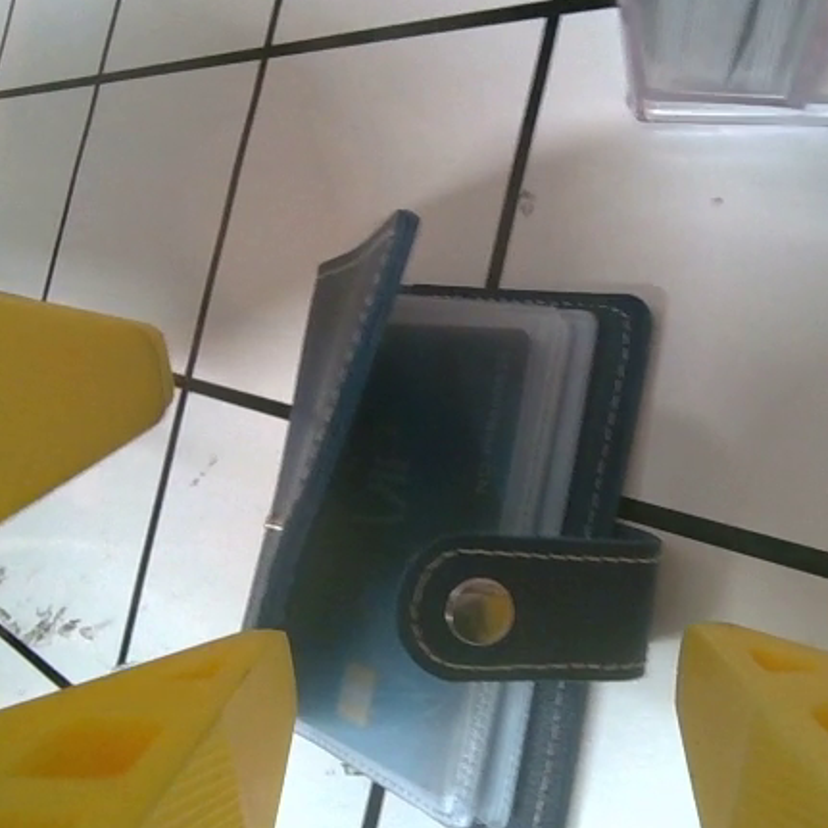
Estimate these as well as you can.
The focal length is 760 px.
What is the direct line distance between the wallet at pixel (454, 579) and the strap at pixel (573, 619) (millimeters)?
19 mm.
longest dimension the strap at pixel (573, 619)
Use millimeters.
38 mm.
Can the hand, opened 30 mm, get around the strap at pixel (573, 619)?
Yes.
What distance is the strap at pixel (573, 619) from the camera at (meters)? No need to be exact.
0.11 m.
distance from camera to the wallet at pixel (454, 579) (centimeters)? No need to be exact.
11 cm.
